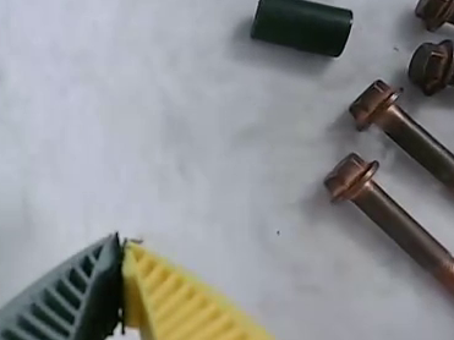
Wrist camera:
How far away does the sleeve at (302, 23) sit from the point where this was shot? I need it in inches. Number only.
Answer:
7.3
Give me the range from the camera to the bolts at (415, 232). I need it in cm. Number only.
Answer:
16.7
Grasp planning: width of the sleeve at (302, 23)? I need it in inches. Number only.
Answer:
0.6
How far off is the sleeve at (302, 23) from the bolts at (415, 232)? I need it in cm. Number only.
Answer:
7.5
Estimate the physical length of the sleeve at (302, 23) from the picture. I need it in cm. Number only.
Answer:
3.1
